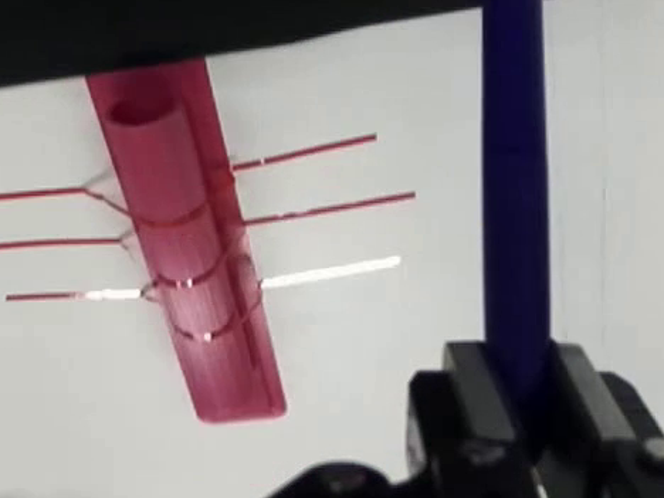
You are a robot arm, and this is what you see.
For a two-finger grasp, how wide is the pink holder?
~4.4 cm

please estimate depth for the pink holder
~37.0 cm

